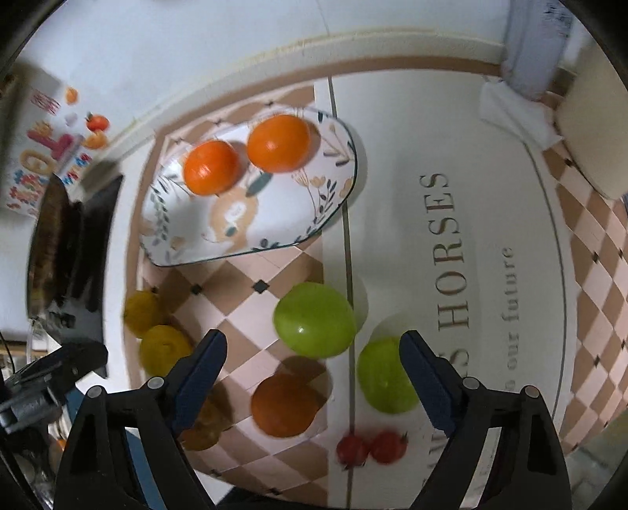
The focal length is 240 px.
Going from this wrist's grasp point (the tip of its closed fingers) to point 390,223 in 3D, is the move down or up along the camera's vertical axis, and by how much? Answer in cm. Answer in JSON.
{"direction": "up", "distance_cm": 7.4}

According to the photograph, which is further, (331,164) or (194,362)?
(331,164)

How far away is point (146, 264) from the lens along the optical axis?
0.28m

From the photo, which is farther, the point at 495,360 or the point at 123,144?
the point at 123,144

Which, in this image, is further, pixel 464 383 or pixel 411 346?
pixel 411 346

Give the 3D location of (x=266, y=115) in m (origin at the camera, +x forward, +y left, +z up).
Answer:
(0.259, 0.057, 0.190)

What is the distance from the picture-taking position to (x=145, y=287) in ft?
0.89

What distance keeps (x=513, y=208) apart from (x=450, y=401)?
204 millimetres

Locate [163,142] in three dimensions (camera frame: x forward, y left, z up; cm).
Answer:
(31.9, 25.6, 21.3)

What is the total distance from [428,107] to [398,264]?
0.18 metres

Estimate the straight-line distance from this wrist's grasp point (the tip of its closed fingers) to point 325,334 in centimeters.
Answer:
2.5

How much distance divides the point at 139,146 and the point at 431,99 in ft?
1.66

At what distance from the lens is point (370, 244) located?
0.653 ft

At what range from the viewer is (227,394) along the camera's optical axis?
0.699ft

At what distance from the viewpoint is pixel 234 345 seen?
0.22 m

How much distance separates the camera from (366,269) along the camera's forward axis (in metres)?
0.20

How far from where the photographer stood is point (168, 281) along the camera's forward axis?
25.7 cm

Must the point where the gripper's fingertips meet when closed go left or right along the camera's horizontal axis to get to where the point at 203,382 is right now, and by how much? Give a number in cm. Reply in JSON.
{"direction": "left", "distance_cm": 4.4}

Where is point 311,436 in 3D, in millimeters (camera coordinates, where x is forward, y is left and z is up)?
(184, 1, -156)

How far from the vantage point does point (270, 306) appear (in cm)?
21.5

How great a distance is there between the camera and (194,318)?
9.35 inches

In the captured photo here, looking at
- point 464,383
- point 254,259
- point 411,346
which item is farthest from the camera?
point 254,259

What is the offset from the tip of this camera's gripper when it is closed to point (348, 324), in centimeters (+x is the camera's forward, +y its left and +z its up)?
(2.8, -2.3, -0.2)

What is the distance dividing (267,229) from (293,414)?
157 millimetres

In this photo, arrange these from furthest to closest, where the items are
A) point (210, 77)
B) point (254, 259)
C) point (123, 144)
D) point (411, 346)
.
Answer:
point (123, 144) → point (210, 77) → point (254, 259) → point (411, 346)

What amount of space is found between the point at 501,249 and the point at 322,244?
16.4cm

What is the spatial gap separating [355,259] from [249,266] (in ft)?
0.33
